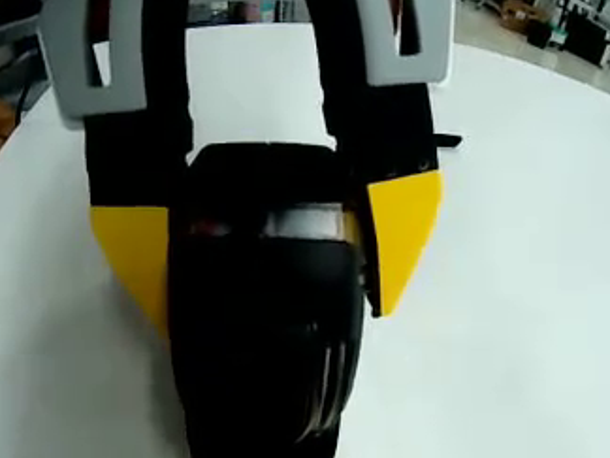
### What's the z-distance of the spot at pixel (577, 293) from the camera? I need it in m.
Approximately 0.182 m

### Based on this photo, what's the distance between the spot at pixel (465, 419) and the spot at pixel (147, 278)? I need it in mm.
Approximately 124 mm

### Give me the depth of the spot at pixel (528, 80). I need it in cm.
Approximately 40.1 cm

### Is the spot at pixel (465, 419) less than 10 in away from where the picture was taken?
Yes

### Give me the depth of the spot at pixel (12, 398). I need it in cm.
Approximately 11.8 cm

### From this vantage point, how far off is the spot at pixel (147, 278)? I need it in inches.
Approximately 3.9 in

